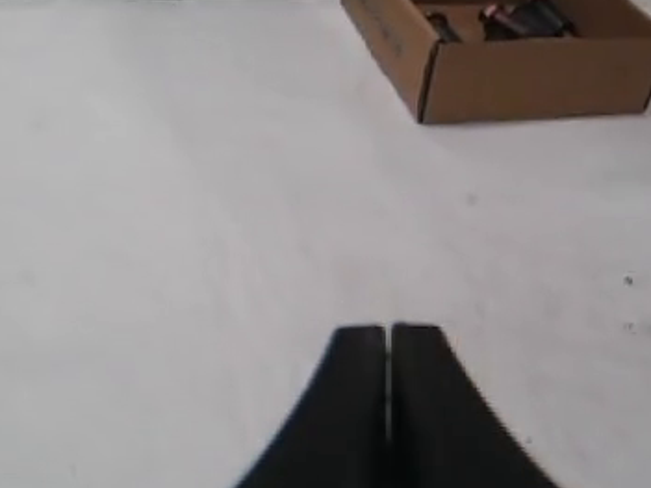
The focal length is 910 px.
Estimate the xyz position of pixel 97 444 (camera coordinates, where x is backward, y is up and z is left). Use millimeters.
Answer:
(-313, -64, 74)

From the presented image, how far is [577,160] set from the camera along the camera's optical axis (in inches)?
18.94

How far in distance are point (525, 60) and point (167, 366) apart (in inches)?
10.18

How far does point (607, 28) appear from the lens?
552 mm

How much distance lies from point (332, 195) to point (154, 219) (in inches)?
3.26

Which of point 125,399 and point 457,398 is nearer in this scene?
point 457,398

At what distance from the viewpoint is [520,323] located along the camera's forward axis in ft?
1.238

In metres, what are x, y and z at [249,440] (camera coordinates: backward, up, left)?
(-0.319, -0.065, 0.025)

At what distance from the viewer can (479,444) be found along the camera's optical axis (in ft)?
0.289

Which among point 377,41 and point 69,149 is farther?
point 377,41

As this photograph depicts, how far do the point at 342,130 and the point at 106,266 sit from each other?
6.03 inches

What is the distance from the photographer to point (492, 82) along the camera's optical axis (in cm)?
48.5

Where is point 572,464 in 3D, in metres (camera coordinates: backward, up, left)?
(-0.326, -0.076, -0.086)

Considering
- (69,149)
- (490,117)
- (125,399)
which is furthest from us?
(490,117)

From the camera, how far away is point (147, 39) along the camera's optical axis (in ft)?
1.731

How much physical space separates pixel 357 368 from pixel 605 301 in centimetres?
31.3

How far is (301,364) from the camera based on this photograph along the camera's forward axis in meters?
0.348

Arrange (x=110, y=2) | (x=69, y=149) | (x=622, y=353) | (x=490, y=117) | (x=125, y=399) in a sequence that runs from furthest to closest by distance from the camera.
(x=110, y=2)
(x=490, y=117)
(x=69, y=149)
(x=622, y=353)
(x=125, y=399)

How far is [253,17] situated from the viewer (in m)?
0.568

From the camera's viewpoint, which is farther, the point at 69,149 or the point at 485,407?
the point at 69,149

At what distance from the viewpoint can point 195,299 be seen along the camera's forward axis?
0.369 metres

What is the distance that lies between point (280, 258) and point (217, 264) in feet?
0.087

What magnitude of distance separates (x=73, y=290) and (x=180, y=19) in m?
0.244
